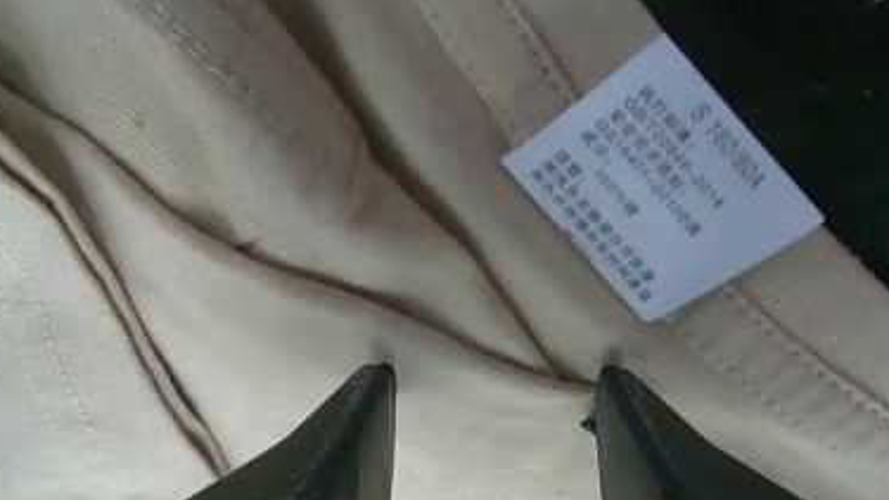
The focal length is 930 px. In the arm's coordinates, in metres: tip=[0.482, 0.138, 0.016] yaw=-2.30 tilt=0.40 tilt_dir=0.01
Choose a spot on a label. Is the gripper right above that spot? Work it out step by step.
Label: pixel (650, 176)
Going straight down, the gripper lands at: (493, 391)
Offset right in the image ≈ 0.022 m
Offset up in the image ≈ 0.041 m
Image right, in the arm's axes = (cos(yaw), sin(yaw)) = (cos(-2.30), sin(-2.30)) = (-0.666, -0.746)
Image up, in the arm's axes = (-sin(yaw), cos(yaw)) = (0.746, -0.666)
Move = offset right × image right + offset up × image up = 0.022 × (-0.666, -0.746) + 0.041 × (0.746, -0.666) = (0.016, -0.044) m
Target = tip + move = (0.482, 0.138) + (0.016, -0.044) = (0.498, 0.094) m
Length of the move = √(0.016² + (-0.044)²) = 0.047 m
Lined up (within 0.02 m)? 0.047 ≥ 0.02, so no
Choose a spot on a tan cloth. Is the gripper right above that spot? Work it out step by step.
Tan cloth: pixel (155, 72)
Going straight down, the gripper lands at: (493, 391)
Offset right in the image ≈ -0.042 m
Offset up in the image ≈ 0.053 m
Image right, in the arm's axes = (cos(yaw), sin(yaw)) = (cos(-2.30), sin(-2.30)) = (-0.666, -0.746)
Image up, in the arm's axes = (-sin(yaw), cos(yaw)) = (0.746, -0.666)
Move = offset right × image right + offset up × image up = -0.042 × (-0.666, -0.746) + 0.053 × (0.746, -0.666) = (0.068, -0.004) m
Target = tip + move = (0.482, 0.138) + (0.068, -0.004) = (0.550, 0.134) m
Length of the move = √(0.068² + (-0.004)²) = 0.068 m
Lined up (within 0.02 m)? 0.068 ≥ 0.02, so no
